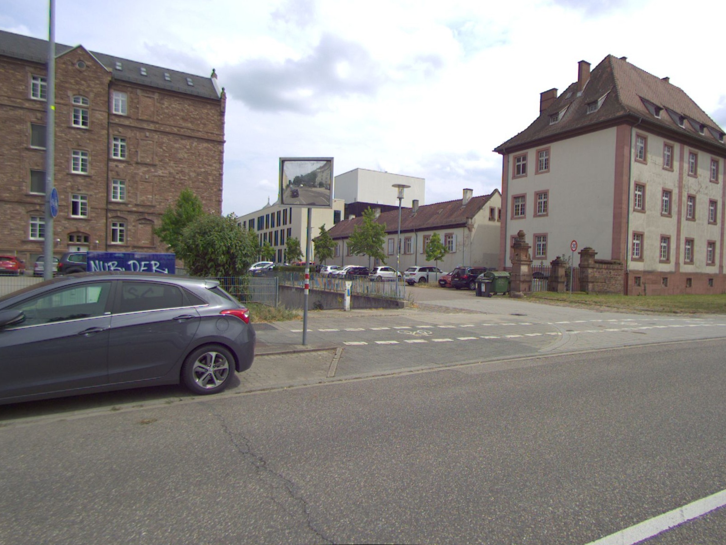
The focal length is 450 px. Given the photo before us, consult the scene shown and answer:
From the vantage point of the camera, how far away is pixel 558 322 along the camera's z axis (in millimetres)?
13003

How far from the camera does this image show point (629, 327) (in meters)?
12.0

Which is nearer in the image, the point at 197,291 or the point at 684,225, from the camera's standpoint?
the point at 197,291

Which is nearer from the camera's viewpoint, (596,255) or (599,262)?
(599,262)

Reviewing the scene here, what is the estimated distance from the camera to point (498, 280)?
2720 cm

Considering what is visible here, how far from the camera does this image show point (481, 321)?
1261 cm

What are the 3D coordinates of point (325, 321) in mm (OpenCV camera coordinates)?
(-954, 1196, 11301)

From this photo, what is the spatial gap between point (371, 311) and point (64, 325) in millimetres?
9407

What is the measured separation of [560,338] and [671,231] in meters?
30.9

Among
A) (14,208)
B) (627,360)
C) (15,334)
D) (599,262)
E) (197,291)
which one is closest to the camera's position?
(15,334)

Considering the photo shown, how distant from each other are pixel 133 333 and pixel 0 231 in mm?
43146

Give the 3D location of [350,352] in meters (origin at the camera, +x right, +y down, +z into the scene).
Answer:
(-0.21, 1.37, 7.95)

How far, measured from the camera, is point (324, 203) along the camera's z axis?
838cm

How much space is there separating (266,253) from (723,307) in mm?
68314

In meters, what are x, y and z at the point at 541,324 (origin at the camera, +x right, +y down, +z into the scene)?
(5.05, 1.40, 12.54)

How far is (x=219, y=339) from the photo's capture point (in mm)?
5737

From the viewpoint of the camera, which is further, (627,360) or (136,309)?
(627,360)

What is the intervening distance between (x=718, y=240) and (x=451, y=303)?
3341cm

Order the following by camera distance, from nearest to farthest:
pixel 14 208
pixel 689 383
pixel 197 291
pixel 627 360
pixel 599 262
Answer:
1. pixel 197 291
2. pixel 689 383
3. pixel 627 360
4. pixel 599 262
5. pixel 14 208

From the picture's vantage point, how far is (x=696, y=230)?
118 ft

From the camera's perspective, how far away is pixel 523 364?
7.44 m

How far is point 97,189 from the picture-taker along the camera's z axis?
1606 inches

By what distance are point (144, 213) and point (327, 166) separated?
40.4 meters
